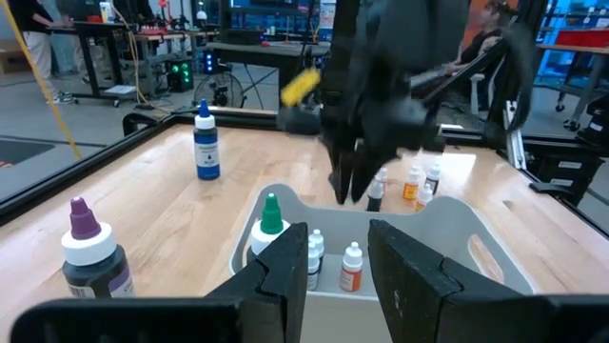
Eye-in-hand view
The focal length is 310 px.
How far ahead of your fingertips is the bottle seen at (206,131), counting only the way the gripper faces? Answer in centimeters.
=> 32.8
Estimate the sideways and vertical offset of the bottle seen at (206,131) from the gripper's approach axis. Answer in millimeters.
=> 153 left, then 36 down
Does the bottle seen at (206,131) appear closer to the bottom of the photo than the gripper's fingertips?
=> no
